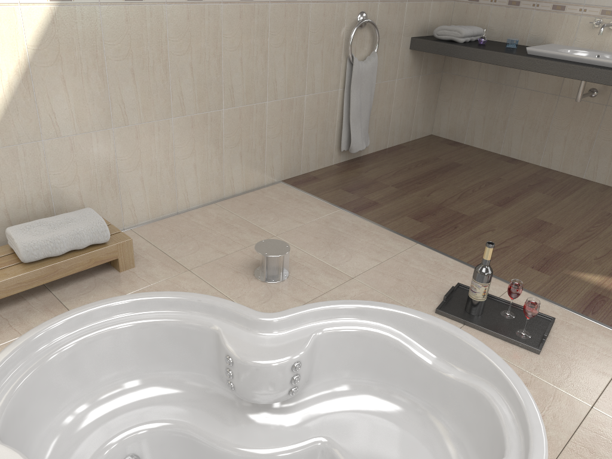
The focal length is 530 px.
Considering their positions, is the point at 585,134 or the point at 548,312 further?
the point at 585,134

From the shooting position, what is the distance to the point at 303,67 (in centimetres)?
304

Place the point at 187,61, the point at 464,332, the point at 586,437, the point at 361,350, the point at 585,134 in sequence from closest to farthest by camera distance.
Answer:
the point at 586,437 < the point at 464,332 < the point at 361,350 < the point at 187,61 < the point at 585,134

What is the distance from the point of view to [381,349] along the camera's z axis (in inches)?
82.5

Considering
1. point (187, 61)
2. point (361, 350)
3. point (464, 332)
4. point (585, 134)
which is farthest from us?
point (585, 134)

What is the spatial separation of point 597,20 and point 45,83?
3155mm

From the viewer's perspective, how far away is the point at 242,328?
201cm

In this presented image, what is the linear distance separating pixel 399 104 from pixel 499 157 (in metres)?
0.84

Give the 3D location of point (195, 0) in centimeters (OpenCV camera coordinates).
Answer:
(-50, -104, 240)

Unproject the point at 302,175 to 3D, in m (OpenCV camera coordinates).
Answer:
(-0.02, -0.34, 3.35)

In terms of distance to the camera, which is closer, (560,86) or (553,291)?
(553,291)

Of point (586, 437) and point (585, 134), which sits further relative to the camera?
point (585, 134)

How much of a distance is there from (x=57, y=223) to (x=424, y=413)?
1629 millimetres

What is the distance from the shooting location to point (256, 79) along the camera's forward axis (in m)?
2.82

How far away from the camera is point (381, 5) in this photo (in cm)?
332

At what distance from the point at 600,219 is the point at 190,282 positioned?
2.32 metres

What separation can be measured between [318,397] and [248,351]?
421 millimetres

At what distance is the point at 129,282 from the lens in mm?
2162

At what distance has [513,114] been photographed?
383 centimetres

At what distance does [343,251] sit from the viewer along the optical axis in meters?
2.51

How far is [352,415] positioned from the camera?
2.12 m

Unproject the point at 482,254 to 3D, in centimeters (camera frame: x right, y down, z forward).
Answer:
(85, 12, 256)

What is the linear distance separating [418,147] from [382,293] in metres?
2.09
